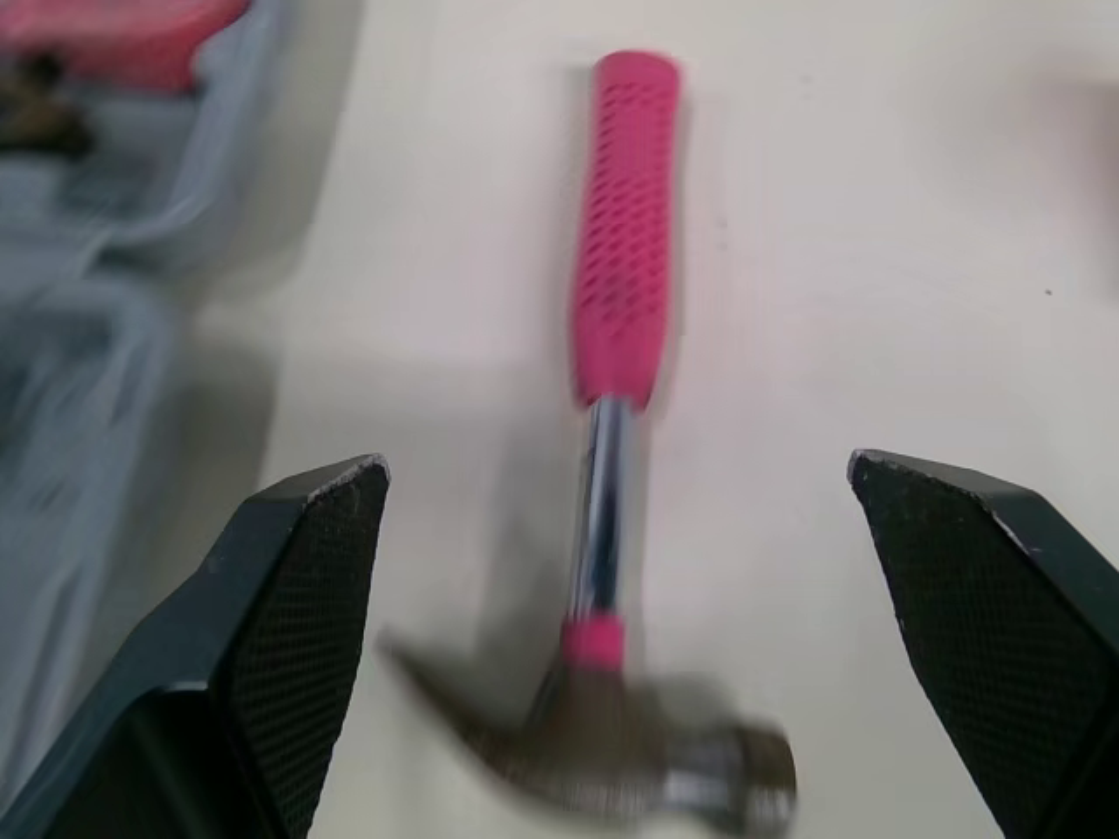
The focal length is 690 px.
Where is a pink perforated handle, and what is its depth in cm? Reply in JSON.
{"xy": [623, 280], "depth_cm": 15.1}
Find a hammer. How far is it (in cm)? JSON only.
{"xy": [597, 752], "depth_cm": 11.7}
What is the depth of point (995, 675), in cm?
7.0
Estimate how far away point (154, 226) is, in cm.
13.7
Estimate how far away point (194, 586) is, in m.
0.063
